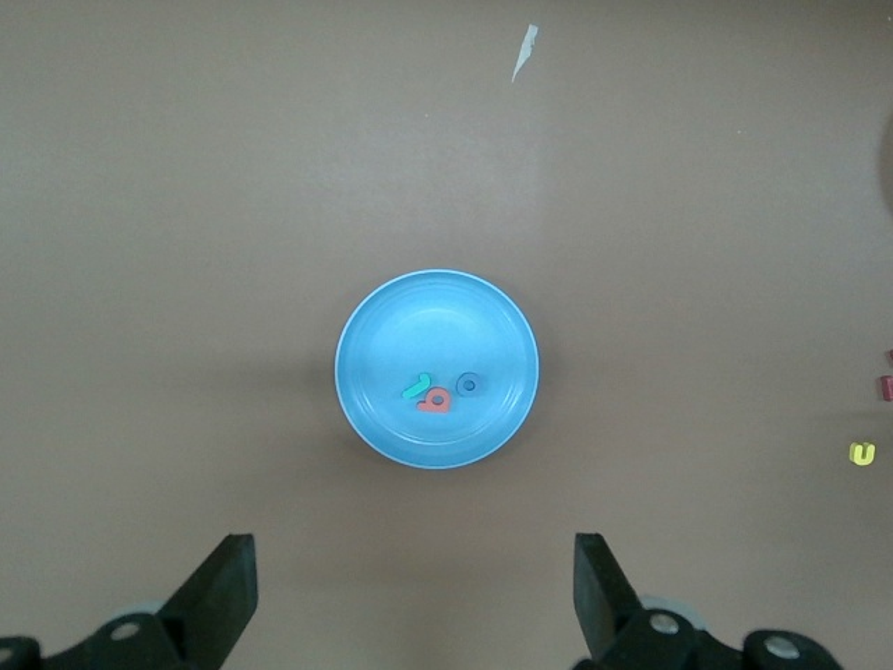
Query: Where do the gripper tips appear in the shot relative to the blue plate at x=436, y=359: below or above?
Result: Below.
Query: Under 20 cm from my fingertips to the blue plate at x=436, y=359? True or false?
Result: False.
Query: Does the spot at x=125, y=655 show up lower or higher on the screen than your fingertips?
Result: Lower.
